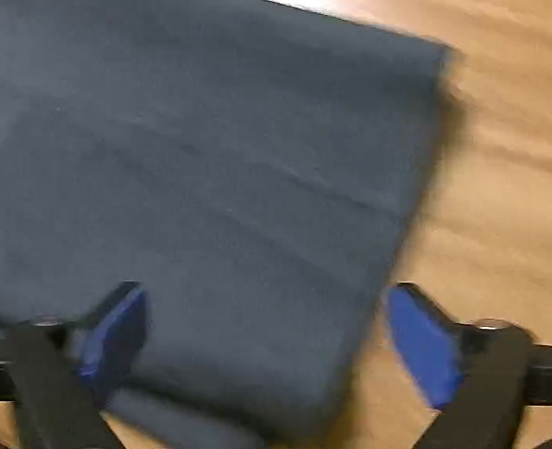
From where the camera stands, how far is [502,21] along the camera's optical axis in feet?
0.827

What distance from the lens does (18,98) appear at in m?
0.281

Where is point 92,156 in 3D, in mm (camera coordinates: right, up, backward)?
(-87, 31, -266)

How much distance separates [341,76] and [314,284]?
0.309 ft

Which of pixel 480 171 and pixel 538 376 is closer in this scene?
pixel 538 376

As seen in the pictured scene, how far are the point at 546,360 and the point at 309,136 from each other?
178mm

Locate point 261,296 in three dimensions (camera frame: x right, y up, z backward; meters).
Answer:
(-0.006, -0.029, -0.230)

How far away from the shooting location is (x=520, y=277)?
0.216 metres

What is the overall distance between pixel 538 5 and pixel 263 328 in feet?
0.655

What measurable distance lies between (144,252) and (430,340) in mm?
167

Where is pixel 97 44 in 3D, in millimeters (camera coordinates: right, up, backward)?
(-93, 92, -283)

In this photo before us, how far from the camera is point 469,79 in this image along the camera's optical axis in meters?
0.246

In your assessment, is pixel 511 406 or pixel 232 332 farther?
pixel 232 332

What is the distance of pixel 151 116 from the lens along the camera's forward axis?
0.268 m

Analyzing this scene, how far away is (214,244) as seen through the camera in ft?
0.791

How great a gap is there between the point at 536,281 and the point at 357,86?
114 millimetres

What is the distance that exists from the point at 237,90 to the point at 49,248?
11.4 cm

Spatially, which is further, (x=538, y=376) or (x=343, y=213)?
(x=343, y=213)

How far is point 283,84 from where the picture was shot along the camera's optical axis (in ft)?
0.852

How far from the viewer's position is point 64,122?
0.273 meters

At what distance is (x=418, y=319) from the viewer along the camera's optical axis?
11.0 centimetres
